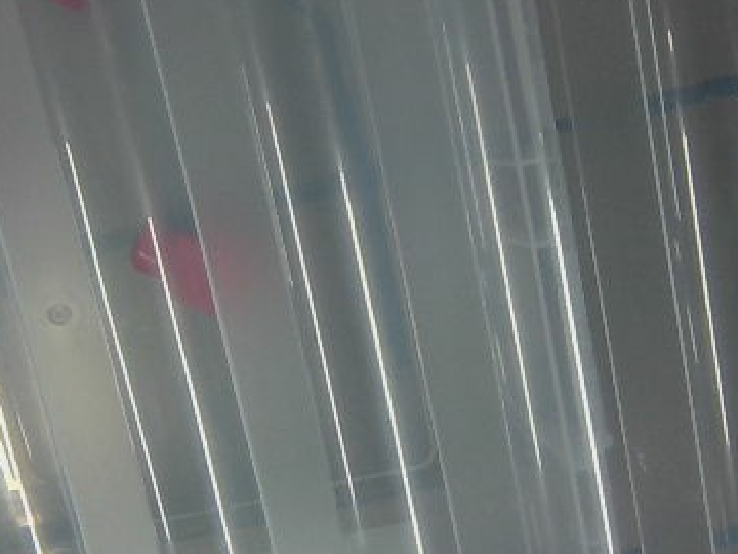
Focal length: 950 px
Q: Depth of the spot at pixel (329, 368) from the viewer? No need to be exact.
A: 49 centimeters.
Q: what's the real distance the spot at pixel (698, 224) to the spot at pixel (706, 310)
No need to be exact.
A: 5 centimeters.
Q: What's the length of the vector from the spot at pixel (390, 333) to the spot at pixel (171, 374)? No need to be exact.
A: 11 centimeters.
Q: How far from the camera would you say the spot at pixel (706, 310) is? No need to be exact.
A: 50 centimeters.
